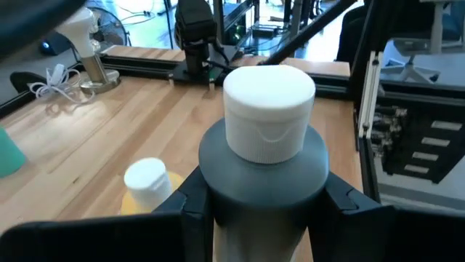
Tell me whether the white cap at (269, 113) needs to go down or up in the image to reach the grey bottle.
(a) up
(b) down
b
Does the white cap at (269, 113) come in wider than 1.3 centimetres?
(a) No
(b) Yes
b
